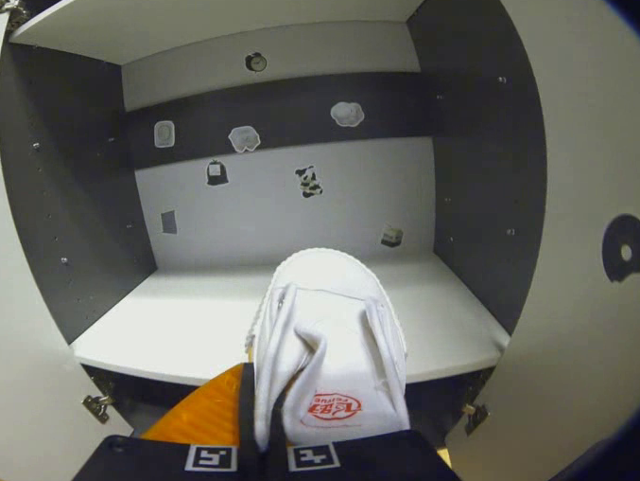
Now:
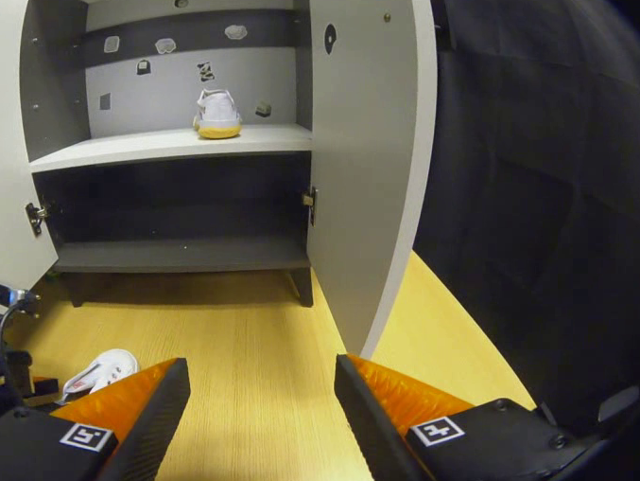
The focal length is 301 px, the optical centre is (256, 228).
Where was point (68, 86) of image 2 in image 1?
[111, 203]
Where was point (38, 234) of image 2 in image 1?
[105, 420]
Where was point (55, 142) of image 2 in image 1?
[104, 296]
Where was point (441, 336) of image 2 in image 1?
out of view
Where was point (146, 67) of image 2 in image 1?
[220, 173]
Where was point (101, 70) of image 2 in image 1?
[157, 175]
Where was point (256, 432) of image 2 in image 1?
out of view
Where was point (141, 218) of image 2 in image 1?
hidden
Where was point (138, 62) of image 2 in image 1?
[208, 165]
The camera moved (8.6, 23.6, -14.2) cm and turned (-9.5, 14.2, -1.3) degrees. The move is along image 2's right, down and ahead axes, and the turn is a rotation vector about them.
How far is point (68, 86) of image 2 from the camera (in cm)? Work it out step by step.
Same point in image 1: (111, 203)
Lens distortion: too large to triangulate
Depth ≈ 48.7 cm
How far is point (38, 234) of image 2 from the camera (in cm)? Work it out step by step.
Same point in image 1: (105, 420)
Lens distortion: too large to triangulate
Depth ≈ 41.6 cm
